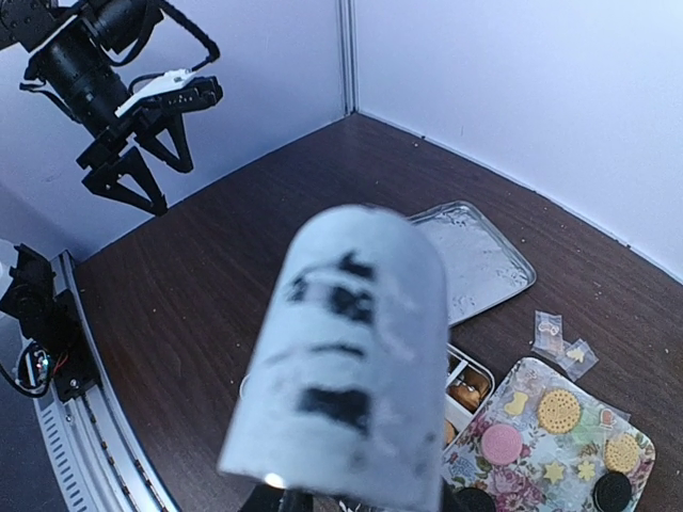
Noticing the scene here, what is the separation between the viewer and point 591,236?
511mm

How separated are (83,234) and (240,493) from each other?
0.537 meters

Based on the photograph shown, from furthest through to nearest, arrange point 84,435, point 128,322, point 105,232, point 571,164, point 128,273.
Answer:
point 105,232
point 571,164
point 128,273
point 128,322
point 84,435

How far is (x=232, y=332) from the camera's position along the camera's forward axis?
1.390ft

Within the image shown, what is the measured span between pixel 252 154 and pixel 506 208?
1.666 ft

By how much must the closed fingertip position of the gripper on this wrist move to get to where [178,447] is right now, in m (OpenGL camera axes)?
(-0.181, -0.153, -0.228)

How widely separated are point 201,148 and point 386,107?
42.1 cm

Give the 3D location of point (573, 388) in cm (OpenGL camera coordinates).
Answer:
(25.1, -15.0, -32.8)

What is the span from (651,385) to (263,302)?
521mm

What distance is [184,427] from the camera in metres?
0.337

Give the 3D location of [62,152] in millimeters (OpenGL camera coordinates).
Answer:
(-468, 167, -453)

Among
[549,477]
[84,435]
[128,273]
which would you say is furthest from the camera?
[128,273]

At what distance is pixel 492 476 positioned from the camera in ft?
0.940

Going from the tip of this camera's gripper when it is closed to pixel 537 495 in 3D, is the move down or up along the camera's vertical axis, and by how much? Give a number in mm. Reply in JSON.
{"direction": "down", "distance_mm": 182}

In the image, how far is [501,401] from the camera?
0.337 metres

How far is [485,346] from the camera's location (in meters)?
0.394

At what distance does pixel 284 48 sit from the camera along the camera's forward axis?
65.3 centimetres

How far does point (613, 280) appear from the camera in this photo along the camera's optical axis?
44.4 cm

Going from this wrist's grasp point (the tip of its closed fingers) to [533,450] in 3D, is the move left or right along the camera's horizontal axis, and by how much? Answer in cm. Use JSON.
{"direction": "right", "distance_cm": 18.8}

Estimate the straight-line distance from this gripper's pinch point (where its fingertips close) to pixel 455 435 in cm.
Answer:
26.4

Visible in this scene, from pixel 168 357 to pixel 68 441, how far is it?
0.581 feet

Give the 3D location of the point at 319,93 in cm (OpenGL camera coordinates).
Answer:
(-6.2, 36.6, -77.4)

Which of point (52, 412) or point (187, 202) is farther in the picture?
point (187, 202)

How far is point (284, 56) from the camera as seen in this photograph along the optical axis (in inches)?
26.05

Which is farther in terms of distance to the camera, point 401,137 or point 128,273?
point 401,137

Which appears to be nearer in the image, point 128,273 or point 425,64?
point 128,273

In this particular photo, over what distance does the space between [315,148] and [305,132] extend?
0.119 metres
